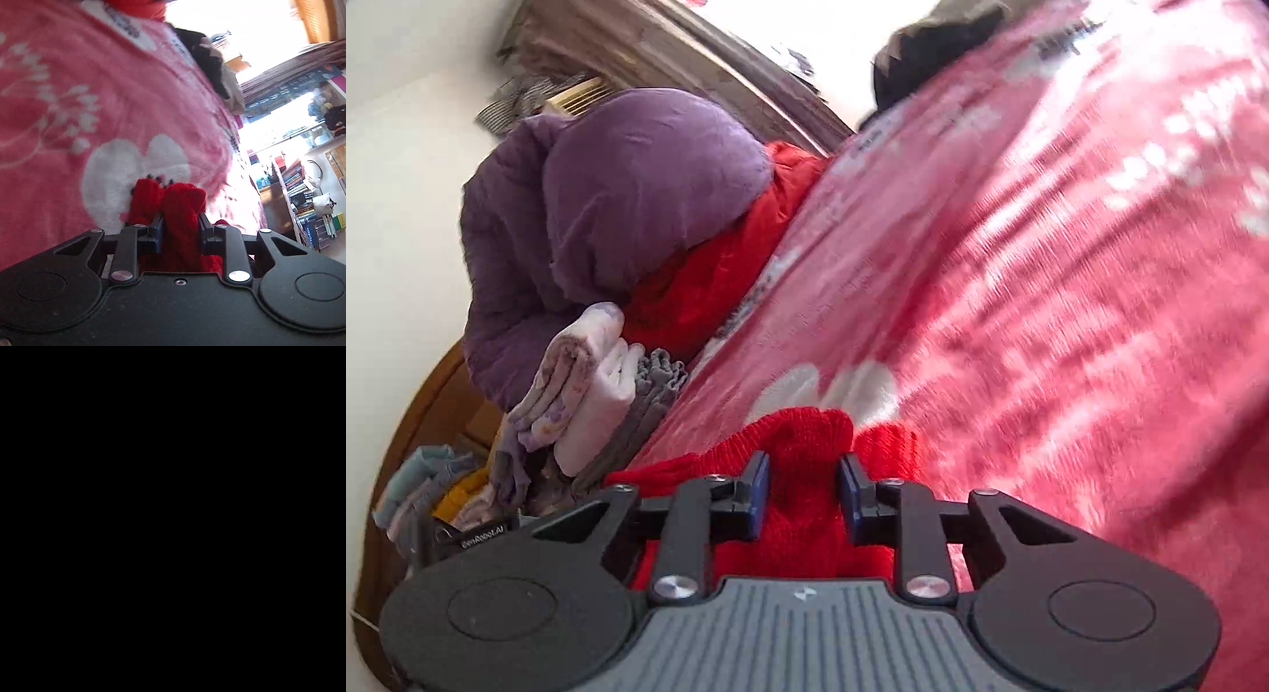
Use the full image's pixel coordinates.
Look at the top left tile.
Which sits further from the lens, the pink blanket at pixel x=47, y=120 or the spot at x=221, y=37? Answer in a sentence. Out of the spot at x=221, y=37 and the pink blanket at pixel x=47, y=120, the one further from the camera is the spot at x=221, y=37.
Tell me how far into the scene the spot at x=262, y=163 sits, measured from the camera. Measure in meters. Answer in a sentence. The spot at x=262, y=163 has a depth from the camera of 1.748 meters.
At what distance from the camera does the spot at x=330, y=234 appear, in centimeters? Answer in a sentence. The spot at x=330, y=234 has a depth from the camera of 119.0 centimeters.
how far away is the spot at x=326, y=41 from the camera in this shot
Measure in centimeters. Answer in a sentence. The z-distance from the camera to the spot at x=326, y=41 is 151.3 centimeters.
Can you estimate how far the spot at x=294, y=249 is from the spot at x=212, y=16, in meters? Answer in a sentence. The distance from the spot at x=212, y=16 to the spot at x=294, y=249 is 3.549 meters.
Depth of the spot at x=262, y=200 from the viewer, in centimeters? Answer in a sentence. The spot at x=262, y=200 appears at a camera distance of 134.9 centimeters.
